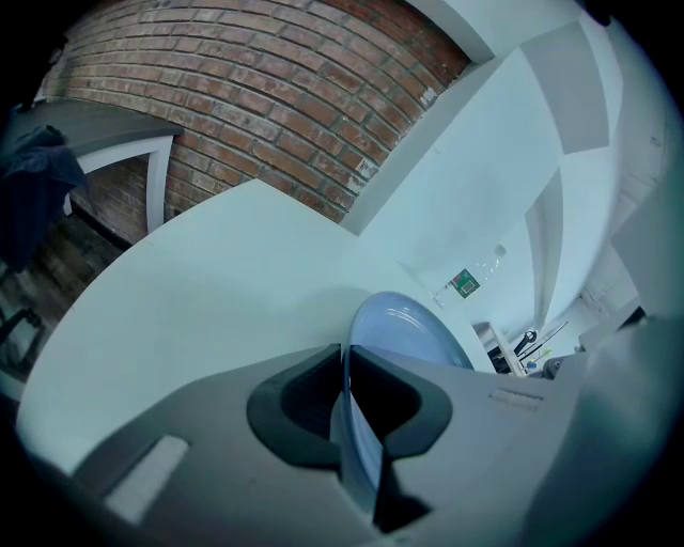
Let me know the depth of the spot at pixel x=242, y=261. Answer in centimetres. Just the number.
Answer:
13.7
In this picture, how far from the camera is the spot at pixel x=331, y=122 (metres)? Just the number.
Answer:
0.353
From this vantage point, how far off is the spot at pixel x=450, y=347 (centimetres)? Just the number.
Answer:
20.8
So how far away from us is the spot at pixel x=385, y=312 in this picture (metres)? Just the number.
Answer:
0.191
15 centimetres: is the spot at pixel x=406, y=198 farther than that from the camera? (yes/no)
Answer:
yes
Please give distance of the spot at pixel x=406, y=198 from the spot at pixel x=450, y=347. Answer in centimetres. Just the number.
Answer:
30.5
